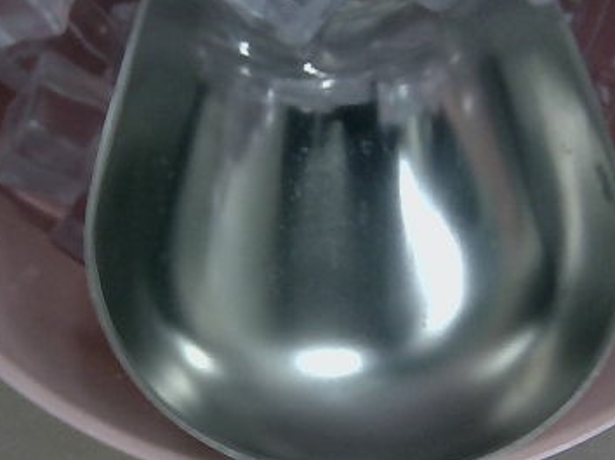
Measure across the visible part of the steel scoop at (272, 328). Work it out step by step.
Physical size ≈ 9.1 cm
Opposite edges: (90, 287), (571, 397)
Size in pixels = √((571 − 90)² + (397 − 287)²) = 493 px
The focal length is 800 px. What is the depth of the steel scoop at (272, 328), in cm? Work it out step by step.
Depth = focal length × physical size / size in pixels = 800 × 9.1 / 493 = 14.8 cm
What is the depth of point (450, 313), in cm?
15.7
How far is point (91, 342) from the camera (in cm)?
17.3
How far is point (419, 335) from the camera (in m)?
0.156
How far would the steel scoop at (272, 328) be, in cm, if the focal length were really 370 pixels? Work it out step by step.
Depth = focal length × physical size / size in pixels = 370 × 9.1 / 493 = 6.8 cm
